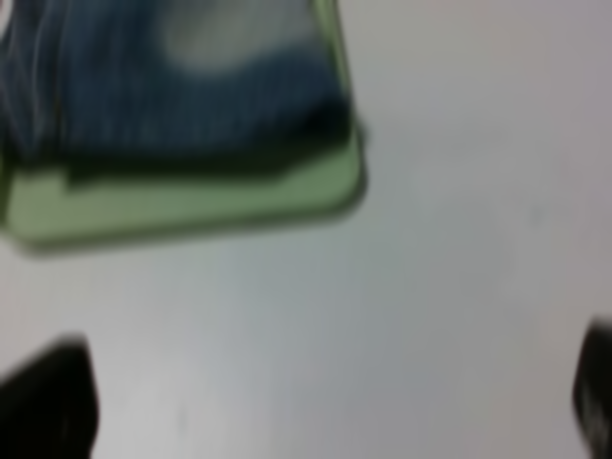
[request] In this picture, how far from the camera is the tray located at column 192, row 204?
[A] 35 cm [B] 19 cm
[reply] [A]
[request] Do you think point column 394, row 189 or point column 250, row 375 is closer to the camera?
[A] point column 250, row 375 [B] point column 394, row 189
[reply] [A]
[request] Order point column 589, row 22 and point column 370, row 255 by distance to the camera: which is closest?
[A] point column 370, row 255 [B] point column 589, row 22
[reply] [A]
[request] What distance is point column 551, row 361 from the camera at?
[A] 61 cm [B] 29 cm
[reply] [B]
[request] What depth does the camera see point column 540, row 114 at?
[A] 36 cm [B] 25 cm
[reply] [A]
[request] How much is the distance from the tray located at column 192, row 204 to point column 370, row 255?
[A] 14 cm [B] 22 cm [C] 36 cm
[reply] [A]
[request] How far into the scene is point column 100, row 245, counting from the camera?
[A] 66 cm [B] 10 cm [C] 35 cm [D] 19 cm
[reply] [C]
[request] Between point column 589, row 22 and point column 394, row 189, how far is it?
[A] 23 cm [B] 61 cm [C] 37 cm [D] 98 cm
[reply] [A]
